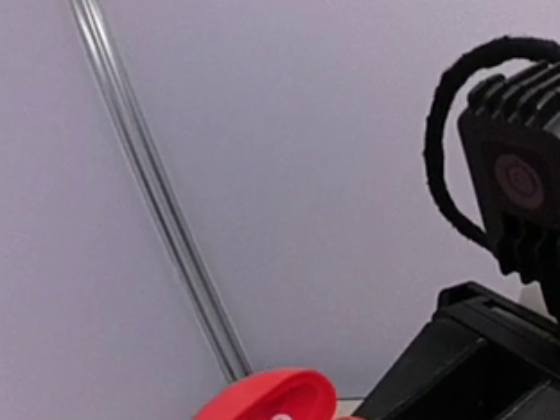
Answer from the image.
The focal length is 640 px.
**which one is more distant point (x=271, y=51) or point (x=212, y=306)**
point (x=212, y=306)

**Please tell me the depth of point (x=252, y=367) as seen from the camera. I need it in inches. Number only.**
37.9

**Are the camera and point (x=158, y=209) separated by more than 50 inches? Reply YES or NO.**
NO

**What's the camera depth reading for point (x=133, y=338)? I need it in inches. Number only.**
32.7

**How far into the scene is point (x=183, y=402), counting from the camera? I need it in inches. Number only.**
34.4

**What is the distance between the camera and point (x=26, y=9)? I need it in inches. Number only.**
30.5

**How much distance lies between point (x=212, y=306) and point (x=252, y=367), point to point? I need it in inches. Number only.**
4.6

